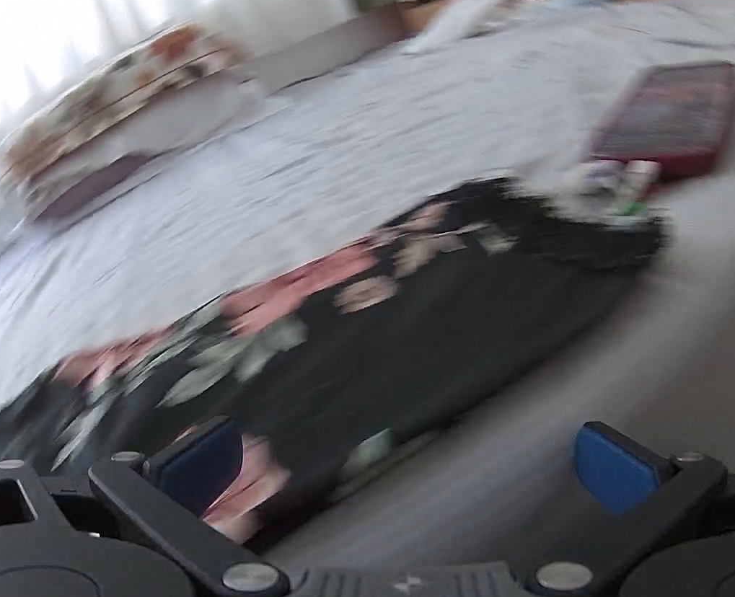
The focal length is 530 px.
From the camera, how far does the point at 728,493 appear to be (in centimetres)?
7.0

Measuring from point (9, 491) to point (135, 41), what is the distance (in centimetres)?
182.7

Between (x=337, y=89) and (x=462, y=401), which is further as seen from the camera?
(x=337, y=89)

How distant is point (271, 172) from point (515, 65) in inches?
14.89

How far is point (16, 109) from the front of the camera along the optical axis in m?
1.447

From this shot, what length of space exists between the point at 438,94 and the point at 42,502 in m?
0.754

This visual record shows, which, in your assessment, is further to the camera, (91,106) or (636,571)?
(91,106)

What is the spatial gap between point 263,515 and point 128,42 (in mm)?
1805

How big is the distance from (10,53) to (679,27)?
1855mm

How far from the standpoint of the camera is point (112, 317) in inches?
19.13

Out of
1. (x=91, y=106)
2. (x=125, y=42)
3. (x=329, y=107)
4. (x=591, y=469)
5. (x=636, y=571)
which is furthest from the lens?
(x=125, y=42)

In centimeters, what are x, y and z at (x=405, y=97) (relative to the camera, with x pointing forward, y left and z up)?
(80.0, -5.7, 31.3)

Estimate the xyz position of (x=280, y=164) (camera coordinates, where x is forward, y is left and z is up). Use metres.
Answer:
(0.738, 0.123, 0.189)

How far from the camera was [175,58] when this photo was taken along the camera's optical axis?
1193 millimetres

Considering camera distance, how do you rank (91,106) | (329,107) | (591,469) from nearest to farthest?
(591,469) < (329,107) < (91,106)

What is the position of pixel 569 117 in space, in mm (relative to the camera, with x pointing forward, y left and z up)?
(442, -180, 164)

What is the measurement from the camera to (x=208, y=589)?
56 millimetres

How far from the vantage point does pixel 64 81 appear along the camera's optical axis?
4.848 feet

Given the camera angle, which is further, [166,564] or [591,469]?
[591,469]

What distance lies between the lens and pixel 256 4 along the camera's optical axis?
1628 mm

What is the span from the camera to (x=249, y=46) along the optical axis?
167.4 centimetres

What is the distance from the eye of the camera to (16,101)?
4.713ft

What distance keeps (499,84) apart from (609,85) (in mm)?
192
